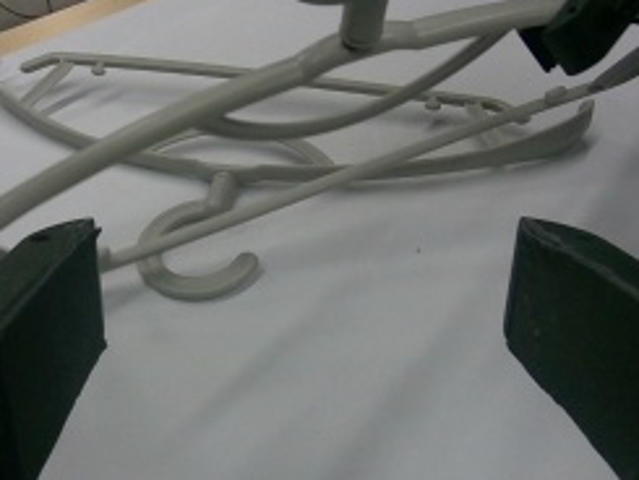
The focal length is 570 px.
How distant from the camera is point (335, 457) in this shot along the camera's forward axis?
0.713 ft

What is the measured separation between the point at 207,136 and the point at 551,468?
0.26 meters

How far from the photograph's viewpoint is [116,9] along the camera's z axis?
0.55 metres

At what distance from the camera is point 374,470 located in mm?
215

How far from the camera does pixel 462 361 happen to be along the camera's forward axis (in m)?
0.25

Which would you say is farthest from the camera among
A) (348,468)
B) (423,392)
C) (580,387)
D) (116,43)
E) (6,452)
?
(116,43)

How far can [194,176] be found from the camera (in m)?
0.33

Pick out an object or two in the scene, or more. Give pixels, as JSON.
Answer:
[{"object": "held hanger", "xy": [139, 147]}]

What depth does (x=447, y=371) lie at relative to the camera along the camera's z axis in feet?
0.81

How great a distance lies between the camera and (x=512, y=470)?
221 millimetres

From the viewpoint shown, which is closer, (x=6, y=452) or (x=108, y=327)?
(x=6, y=452)

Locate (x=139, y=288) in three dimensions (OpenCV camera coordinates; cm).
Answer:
(-8.7, 2.3, 26.8)

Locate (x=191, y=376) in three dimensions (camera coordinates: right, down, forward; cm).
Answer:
(-5.4, 5.7, 23.6)

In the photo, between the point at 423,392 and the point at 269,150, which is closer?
the point at 423,392

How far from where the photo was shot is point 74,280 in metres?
0.08

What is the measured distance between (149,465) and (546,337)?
164 millimetres

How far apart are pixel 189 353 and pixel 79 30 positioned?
1.180ft

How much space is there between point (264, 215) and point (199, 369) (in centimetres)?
9.5
